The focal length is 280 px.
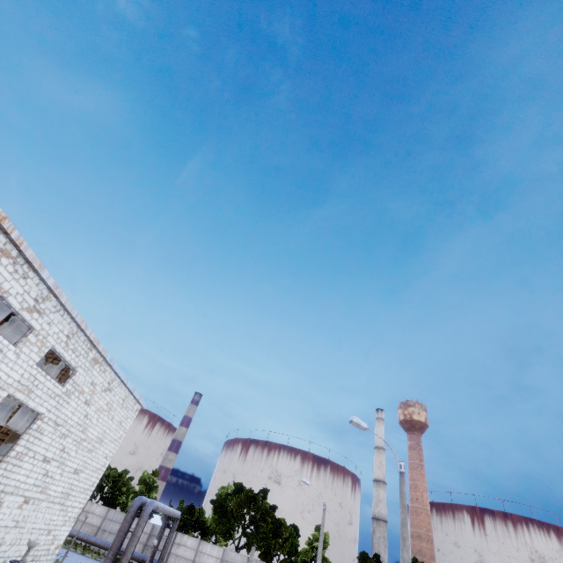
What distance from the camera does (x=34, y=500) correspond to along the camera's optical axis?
15828mm

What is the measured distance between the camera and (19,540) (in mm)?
15453

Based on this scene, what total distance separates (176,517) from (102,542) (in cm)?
845

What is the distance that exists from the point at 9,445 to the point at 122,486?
31.4 m

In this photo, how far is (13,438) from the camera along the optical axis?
14.5 metres

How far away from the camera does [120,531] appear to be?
2008 centimetres

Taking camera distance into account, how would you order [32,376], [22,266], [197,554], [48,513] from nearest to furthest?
[22,266] → [32,376] → [48,513] → [197,554]

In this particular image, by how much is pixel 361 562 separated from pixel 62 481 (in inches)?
1435

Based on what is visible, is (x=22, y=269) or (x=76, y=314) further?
(x=76, y=314)

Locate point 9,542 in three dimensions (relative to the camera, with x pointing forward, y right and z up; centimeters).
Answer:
(1480, -1432, -1372)

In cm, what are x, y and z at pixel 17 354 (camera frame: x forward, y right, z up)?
(1284, -1205, -335)

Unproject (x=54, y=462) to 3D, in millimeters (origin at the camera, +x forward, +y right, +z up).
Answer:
(16578, -13392, -10646)

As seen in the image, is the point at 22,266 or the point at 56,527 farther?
the point at 56,527

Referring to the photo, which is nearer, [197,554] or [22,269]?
[22,269]

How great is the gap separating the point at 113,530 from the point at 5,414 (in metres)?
26.7

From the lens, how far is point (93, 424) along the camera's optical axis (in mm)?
19328

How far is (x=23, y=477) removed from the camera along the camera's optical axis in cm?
1471

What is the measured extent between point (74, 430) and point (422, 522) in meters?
74.2

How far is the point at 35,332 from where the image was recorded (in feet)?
44.2

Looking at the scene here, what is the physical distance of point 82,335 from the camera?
16406mm

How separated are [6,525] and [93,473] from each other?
6.44 m

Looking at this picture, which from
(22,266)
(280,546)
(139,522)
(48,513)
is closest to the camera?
(22,266)

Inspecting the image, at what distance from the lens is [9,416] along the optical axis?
50.9 feet
